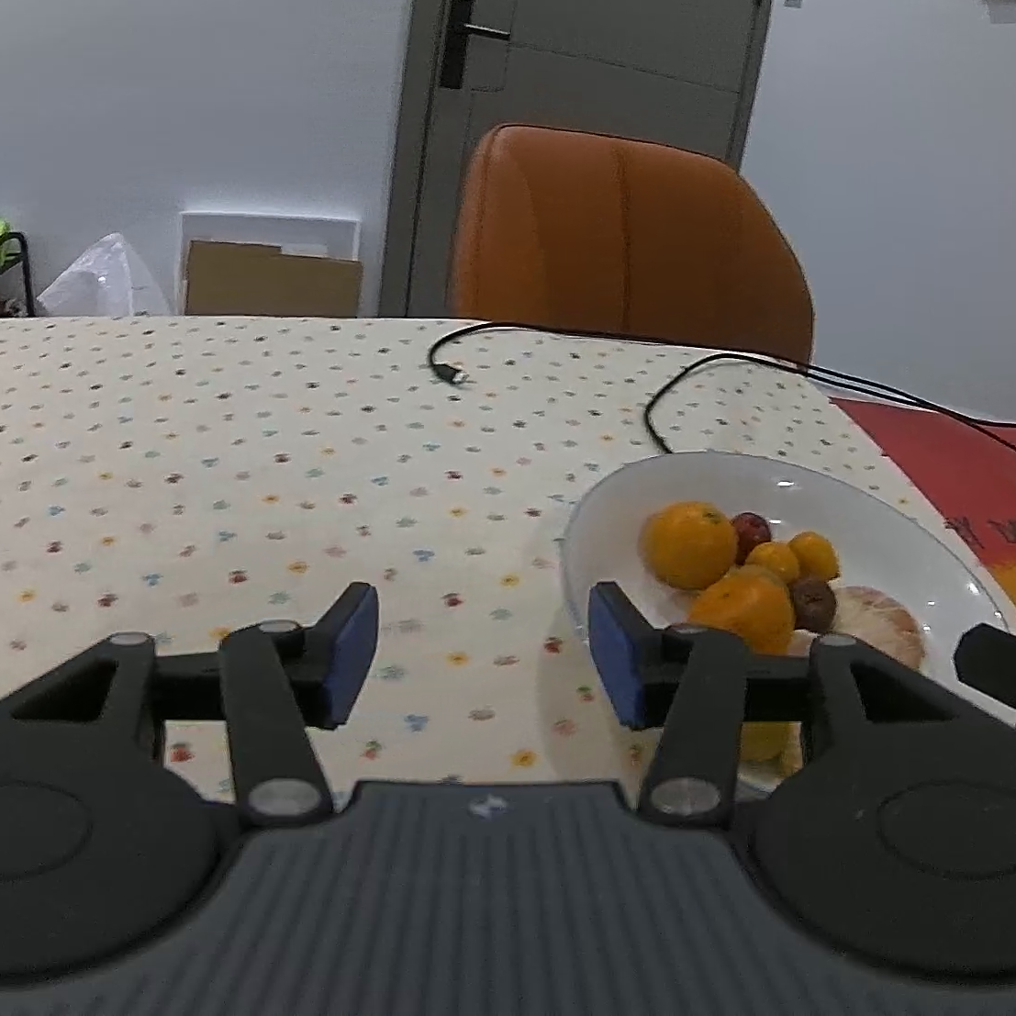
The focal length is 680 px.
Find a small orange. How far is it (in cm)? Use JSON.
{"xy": [689, 541], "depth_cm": 27.7}
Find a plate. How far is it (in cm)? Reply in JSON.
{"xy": [884, 550], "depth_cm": 29.7}
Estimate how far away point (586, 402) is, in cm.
44.6
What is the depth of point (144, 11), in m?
1.269
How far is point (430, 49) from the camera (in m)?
1.428
